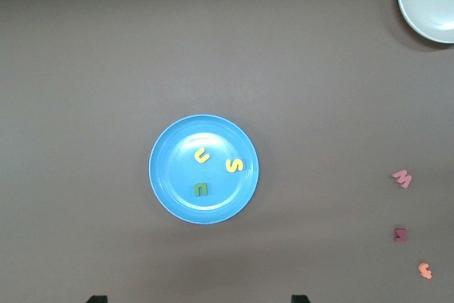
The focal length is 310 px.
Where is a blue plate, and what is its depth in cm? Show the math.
Pixel: (204, 161)
Opposite edges: (164, 130), (242, 208)
Apparent size = √((242 - 164)² + (208 - 130)²) = 110 px
True size ≈ 19.7 cm
Distance from the camera = focal length × true size / apparent size = 310 × 19.7 / 110 = 55.5 cm
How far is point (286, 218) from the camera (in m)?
0.591
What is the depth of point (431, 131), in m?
0.576
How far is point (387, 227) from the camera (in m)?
0.593
